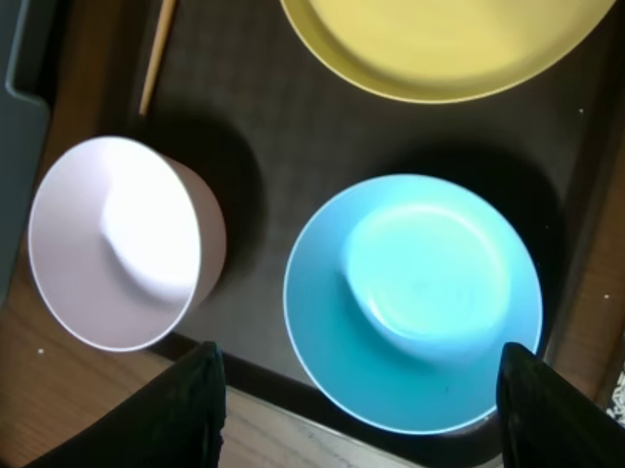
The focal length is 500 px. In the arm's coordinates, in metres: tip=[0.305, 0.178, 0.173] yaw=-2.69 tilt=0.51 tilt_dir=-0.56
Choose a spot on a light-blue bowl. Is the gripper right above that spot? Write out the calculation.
Light-blue bowl: pixel (415, 299)
Where the gripper would land: (449, 271)
Offset right in the picture ~ -0.018 m
Offset up in the picture ~ -0.017 m
Picture right, in the arm's axes = (cos(yaw), sin(yaw)) = (cos(-2.69), sin(-2.69)) = (-0.900, -0.436)
Picture up, in the arm's axes = (-sin(yaw), cos(yaw)) = (0.436, -0.900)
Move = offset right * picture right + offset up * picture up = -0.018 * (-0.900, -0.436) + (-0.017) * (0.436, -0.900) = (0.009, 0.023) m
Target = tip + move = (0.305, 0.178) + (0.009, 0.023) = (0.314, 0.201) m
Length of the move = sqrt(0.009**2 + 0.023**2) = 0.025 m
Lined up (within 0.02 m)? 0.025 >= 0.02, so no
